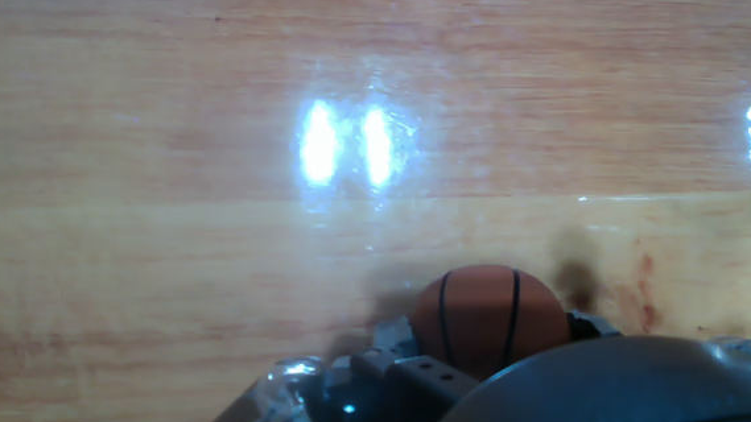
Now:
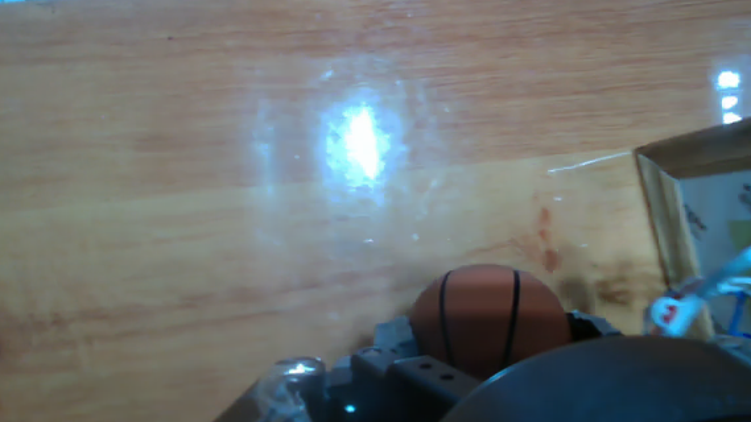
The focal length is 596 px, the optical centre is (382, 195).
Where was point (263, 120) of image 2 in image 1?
[319, 124]
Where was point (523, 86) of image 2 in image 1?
[631, 107]
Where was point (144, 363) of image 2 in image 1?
[155, 401]
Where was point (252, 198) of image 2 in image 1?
[299, 215]
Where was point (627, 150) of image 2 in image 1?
[749, 194]
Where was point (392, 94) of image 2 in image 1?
[475, 104]
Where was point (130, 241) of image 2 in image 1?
[150, 255]
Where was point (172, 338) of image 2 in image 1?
[190, 374]
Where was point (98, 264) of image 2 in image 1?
[110, 279]
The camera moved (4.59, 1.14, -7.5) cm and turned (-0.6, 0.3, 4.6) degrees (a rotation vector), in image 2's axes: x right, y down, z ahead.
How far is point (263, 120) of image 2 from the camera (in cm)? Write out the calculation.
Match in image 1: (319, 124)
Lens distortion: small
With the camera's turn undone = (319, 124) rotated by (0.6, -0.3, -4.6) degrees = (310, 123)
Parallax in x = 310 - 263 = 47 px
Pixels from centre = 310 - 382 = -72 px
Depth = (focal length * move right - pixels from centre * move ahead) / parallax = (596 * 4.59 - (-72) * (-7.5)) / 47 = (2735.64 - 540) / 47 = 2195.64 / 47 = 46.7 cm
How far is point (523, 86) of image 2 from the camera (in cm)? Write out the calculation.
Match in image 1: (631, 107)
Lens distortion: small
With the camera's turn undone = (631, 107) rotated by (0.6, -0.3, -4.6) degrees = (620, 81)
Parallax in x = 620 - 523 = 97 px
Pixels from centre = 620 - 382 = 238 px
Depth = (focal length * move right - pixels from centre * move ahead) / parallax = (596 * 4.59 - 238 * (-7.5)) / 97 = (2735.64 - (-1785)) / 97 = 4520.64 / 97 = 46.6 cm
